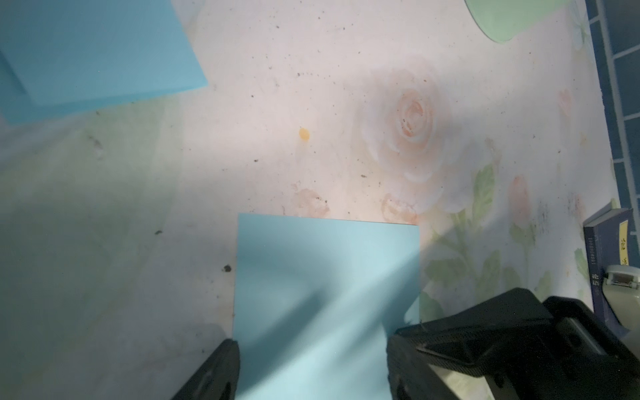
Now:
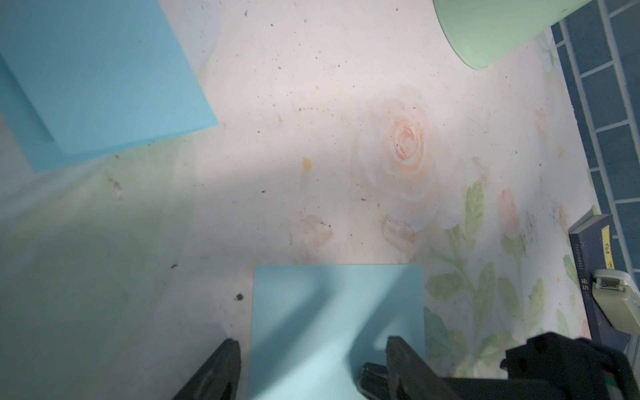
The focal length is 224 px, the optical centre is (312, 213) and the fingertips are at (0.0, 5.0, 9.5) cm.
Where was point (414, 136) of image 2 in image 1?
[423, 111]
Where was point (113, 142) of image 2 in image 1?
[90, 97]
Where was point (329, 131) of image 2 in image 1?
[330, 100]
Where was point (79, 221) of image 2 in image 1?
[58, 179]
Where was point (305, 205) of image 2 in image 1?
[300, 178]
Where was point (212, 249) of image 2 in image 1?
[199, 217]
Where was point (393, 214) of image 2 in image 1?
[395, 193]
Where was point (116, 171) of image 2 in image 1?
[96, 128]
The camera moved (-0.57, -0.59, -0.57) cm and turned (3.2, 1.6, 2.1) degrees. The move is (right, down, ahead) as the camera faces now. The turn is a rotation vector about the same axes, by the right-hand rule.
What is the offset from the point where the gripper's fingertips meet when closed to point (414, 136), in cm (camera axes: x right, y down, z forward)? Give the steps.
Match in image 1: (423, 111)
Lens distortion: small, but non-square pixels can throw off triangulation
Estimated depth ≈ 16.7 cm
Right of the camera ≈ 7.6 cm
Down from the camera ≈ -5.4 cm
From the fingertips = (right, down, depth) - fingertips = (7.6, -5.4, 16.7) - (0.0, 5.0, 9.5) = (7.6, -10.4, 7.2) cm
Would the fingertips close on that exact spot? no
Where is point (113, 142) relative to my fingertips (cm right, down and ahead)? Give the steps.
Match in image 1: (90, 97)
Lens distortion: small
With the camera's turn undone = (90, 97) rotated by (-3.2, -1.6, -2.1) degrees = (79, 118)
Parallax in x = 79 - 113 = -34 px
Pixels from centre = 79 - 312 = -233 px
Depth = (focal length * move right - pixels from centre * move ahead) / parallax = (224 * (-0.57) - (-233) * (-0.57)) / (-34) = (-127.68 - 132.81) / (-34) = -260.49 / (-34) = 7.7 cm
Right of the camera ≈ -6.9 cm
Down from the camera ≈ -2.3 cm
From the fingertips = (right, down, depth) - fingertips = (-6.9, -2.3, 7.7) - (0.0, 5.0, 9.5) = (-6.9, -7.3, -1.8) cm
Would the fingertips close on that exact spot? no
